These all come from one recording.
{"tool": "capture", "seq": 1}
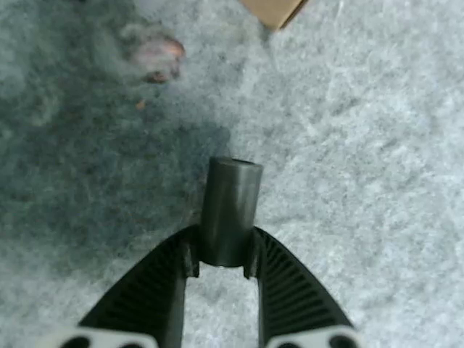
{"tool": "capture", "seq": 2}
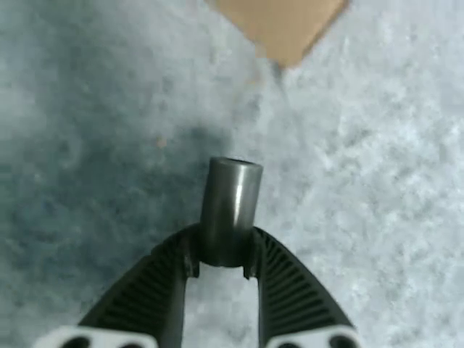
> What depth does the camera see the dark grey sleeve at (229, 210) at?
Approximately 111 millimeters.
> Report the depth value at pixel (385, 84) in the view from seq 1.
Approximately 163 millimeters.
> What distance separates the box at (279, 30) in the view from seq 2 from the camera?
Approximately 134 millimeters.
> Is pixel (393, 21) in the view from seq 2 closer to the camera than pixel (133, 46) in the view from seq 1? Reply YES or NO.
NO.
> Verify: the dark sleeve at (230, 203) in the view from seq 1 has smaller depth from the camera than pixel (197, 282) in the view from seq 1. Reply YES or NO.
YES.
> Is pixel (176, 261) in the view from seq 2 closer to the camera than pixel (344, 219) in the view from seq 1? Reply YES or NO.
YES.
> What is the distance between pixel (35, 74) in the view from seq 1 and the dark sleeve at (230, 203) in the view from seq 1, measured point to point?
Approximately 87 millimeters.
